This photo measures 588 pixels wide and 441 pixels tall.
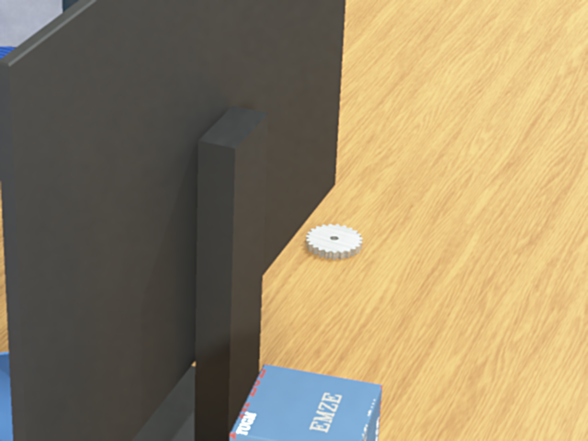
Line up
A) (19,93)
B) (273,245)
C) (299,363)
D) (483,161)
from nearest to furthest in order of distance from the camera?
(19,93), (273,245), (299,363), (483,161)

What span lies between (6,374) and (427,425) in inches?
12.57

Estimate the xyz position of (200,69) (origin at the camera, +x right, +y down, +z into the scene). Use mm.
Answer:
(-57, -92, 1074)

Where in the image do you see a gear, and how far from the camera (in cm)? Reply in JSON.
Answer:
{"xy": [333, 242], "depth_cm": 153.2}

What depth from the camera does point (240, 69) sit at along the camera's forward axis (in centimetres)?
114.0

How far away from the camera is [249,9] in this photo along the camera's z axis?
1132 millimetres

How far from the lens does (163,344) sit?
1113 mm

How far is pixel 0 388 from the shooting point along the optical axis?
132.1 centimetres

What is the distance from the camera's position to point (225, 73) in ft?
3.661

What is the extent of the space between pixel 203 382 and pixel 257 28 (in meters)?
0.239

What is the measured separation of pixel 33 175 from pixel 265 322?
56.1cm

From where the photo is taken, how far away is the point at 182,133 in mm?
1068

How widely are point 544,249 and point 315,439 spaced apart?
2.008 ft

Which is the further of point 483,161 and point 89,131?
point 483,161

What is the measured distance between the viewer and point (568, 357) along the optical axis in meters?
1.401

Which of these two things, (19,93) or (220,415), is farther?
(220,415)

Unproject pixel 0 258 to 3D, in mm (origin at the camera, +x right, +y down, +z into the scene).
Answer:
(-251, 33, 1500)

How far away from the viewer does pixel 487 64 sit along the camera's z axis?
6.204 ft
